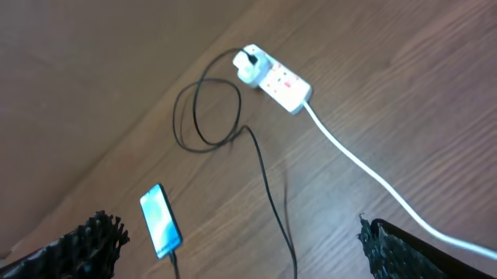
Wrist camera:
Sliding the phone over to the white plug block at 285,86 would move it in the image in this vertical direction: up.
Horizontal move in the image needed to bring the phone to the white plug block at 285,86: right.
